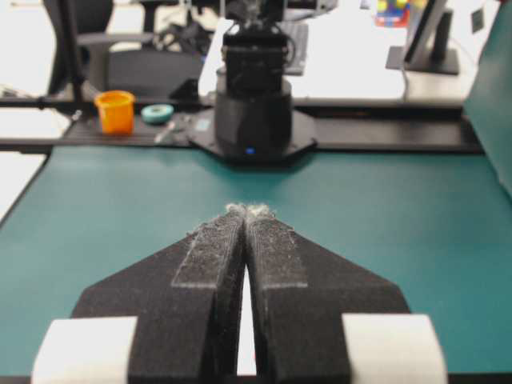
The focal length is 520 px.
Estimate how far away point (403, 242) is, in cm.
64.7
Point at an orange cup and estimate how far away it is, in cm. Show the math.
Location: (114, 104)
Opposite edges: (99, 111), (134, 113)
Span in the image = √((134 − 99)² + (113 − 111)²) = 35 px
Physical span ≈ 5.9 cm
Depth = focal length × physical span ÷ span in the image = 520 × 5.9 ÷ 35 = 87.7 cm
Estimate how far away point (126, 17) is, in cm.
234.9
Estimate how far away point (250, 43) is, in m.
0.72
